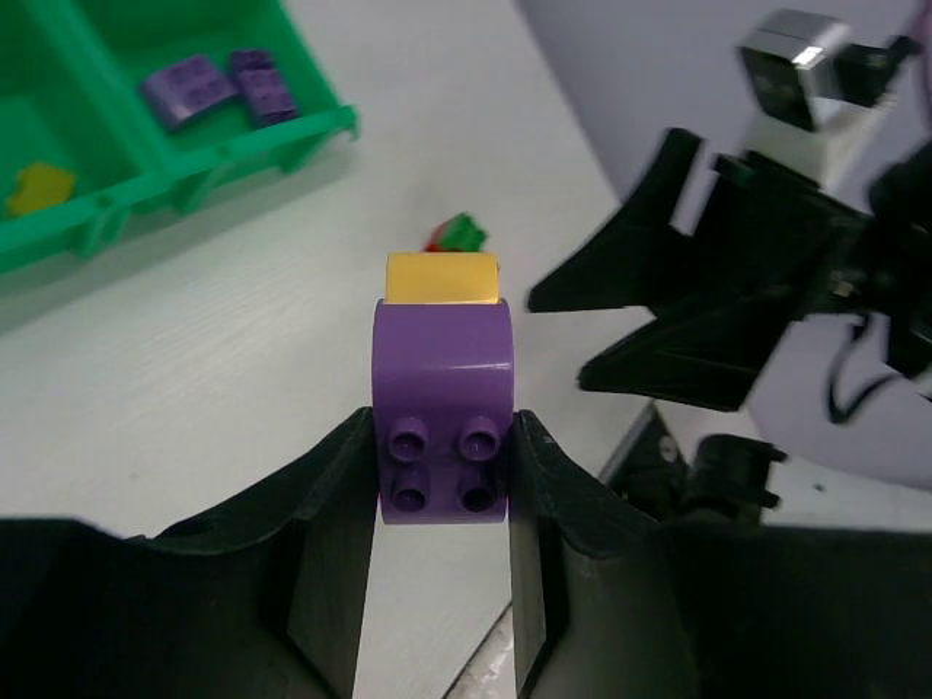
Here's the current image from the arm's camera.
Question: Looking at the picture, would you say the purple brick at column 270, row 101 is left or right of the bright green plastic four-compartment tray at column 76, row 57?
Answer: right

Question: To bring the purple lego at column 441, row 356 to the bright green plastic four-compartment tray at column 76, row 57, is the motion to the right or to the left in the image?
Answer: left

Question: Does the purple lego at column 441, row 356 have a width larger than 2 in?
Answer: no

Question: relative to the camera, is the purple lego at column 441, row 356 farther or closer than the bright green plastic four-compartment tray at column 76, row 57?
Answer: closer

Question: Is the purple lego at column 441, row 356 located up or down from the purple brick at column 270, row 101, as seen in the picture?
Answer: down

Question: Relative to the camera, is the purple lego at column 441, row 356 closer or farther than the purple brick at column 270, row 101?
Answer: closer

Question: The purple lego at column 441, row 356 doesn't move. Which direction in the frame, up or down, does the bright green plastic four-compartment tray at column 76, row 57 have to travel to reach it?
Answer: down

